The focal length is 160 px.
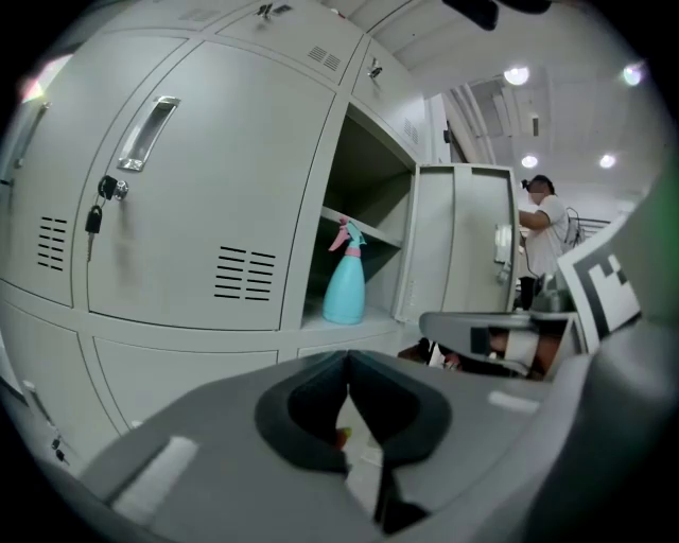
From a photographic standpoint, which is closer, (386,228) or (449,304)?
(449,304)

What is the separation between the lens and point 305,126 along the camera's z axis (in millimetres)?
183

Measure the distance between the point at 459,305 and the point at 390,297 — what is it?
0.183 meters

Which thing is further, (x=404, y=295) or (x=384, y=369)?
(x=404, y=295)

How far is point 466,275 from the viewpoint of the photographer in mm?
297

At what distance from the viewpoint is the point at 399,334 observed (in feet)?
1.255

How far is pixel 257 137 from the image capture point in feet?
0.498

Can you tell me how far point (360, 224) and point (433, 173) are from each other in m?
0.255

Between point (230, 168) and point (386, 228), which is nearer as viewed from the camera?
point (230, 168)

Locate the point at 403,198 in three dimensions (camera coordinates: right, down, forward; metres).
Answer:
(0.187, -0.220, 0.440)

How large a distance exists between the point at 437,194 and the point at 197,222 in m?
0.464

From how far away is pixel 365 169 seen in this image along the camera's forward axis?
45.0 cm

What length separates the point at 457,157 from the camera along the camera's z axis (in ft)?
9.425

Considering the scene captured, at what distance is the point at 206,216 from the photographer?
13.9 centimetres

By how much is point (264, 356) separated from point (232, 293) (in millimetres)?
98

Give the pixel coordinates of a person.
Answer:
(544, 227)

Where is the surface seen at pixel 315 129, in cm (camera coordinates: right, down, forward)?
(-3.9, -21.4, 19.3)

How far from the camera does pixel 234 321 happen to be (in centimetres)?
16.9
